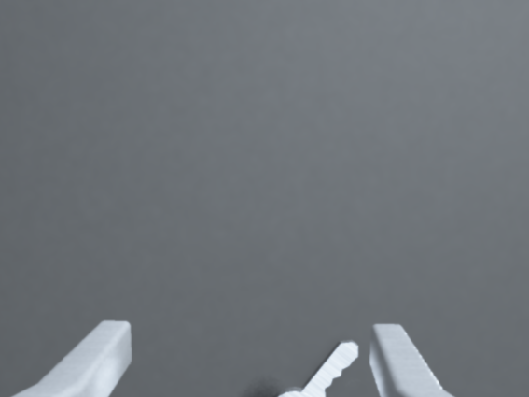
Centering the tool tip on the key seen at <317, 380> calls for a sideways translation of 2 cm to the right.
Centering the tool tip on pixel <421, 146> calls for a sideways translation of 6 cm to the right.
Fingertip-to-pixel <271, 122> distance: 7 cm.
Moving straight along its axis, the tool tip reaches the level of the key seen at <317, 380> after 4 cm.
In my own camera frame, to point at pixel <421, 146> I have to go up.
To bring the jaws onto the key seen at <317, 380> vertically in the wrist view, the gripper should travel 4 cm down.
